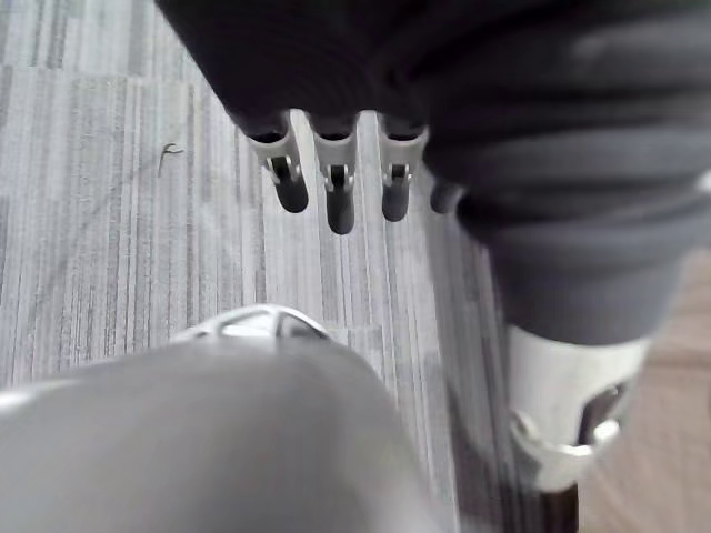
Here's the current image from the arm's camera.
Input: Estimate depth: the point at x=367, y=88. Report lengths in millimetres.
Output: about 76 mm
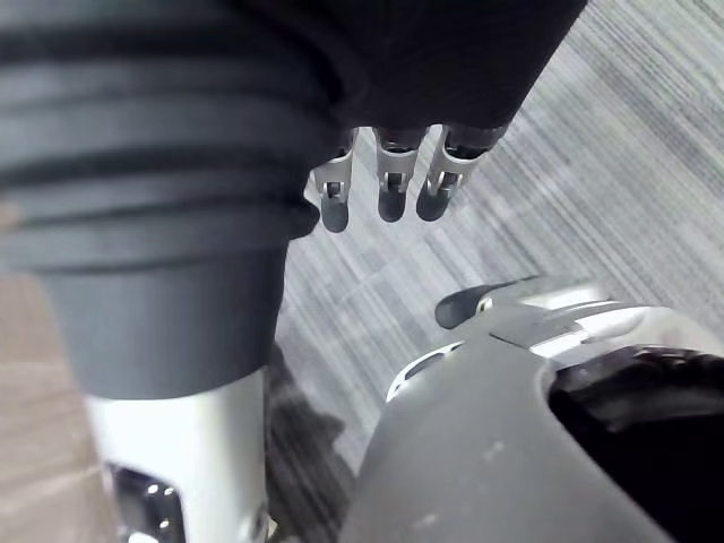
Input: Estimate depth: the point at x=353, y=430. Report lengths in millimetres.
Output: about 626 mm
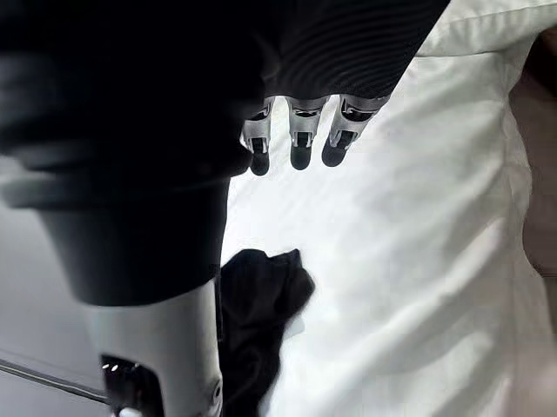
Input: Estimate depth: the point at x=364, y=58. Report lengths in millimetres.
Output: about 76 mm
